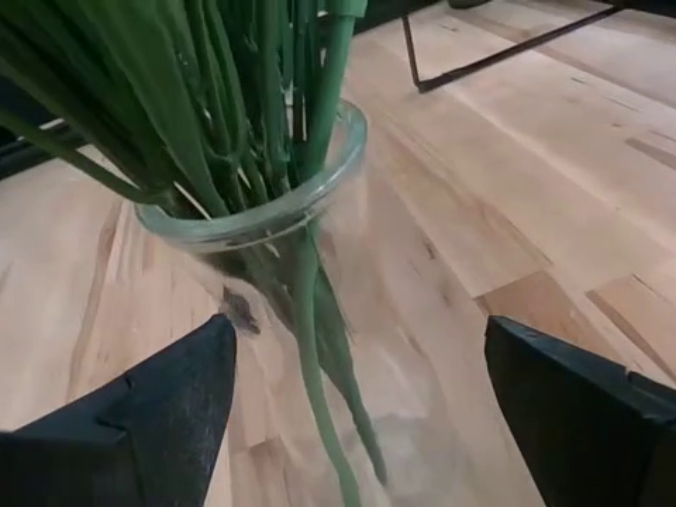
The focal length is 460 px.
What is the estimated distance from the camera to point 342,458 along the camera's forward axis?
0.18m

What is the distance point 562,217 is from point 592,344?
0.272 ft

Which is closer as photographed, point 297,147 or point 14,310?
point 297,147

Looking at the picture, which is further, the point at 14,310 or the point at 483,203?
the point at 14,310

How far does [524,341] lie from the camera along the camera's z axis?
89 mm

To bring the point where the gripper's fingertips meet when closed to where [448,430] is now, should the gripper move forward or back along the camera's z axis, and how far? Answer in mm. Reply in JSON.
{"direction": "forward", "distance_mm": 72}

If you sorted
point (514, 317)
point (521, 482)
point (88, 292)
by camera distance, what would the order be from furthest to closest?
point (88, 292) → point (514, 317) → point (521, 482)

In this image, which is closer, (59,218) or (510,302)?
(510,302)

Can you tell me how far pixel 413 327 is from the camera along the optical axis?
22.2cm

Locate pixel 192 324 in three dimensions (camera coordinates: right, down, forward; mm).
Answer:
(-87, 42, 269)

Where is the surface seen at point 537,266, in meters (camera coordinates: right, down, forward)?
(0.099, 0.007, 0.229)

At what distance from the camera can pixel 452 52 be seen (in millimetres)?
458

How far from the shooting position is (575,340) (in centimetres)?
19.4

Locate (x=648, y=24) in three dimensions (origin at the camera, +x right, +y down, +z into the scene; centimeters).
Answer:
(26.0, -19.2, 38.3)

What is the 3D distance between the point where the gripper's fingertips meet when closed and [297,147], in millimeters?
46

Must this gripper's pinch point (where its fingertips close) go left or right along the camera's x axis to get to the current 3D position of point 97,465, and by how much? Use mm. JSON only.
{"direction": "left", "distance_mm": 35}

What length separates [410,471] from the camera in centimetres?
17.3

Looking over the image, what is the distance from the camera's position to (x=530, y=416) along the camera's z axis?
0.288 ft

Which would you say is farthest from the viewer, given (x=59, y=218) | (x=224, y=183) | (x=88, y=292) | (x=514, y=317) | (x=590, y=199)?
(x=59, y=218)

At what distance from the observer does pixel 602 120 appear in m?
0.30

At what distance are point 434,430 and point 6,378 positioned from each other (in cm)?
26.8

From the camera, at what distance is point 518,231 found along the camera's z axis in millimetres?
251

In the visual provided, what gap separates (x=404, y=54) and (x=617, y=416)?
492 mm

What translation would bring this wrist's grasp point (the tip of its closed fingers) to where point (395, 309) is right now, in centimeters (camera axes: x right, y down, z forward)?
(2.1, 1.0, 12.5)

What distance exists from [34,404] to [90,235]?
0.17m

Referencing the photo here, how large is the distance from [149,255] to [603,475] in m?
0.33

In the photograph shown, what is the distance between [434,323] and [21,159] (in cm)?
61.1
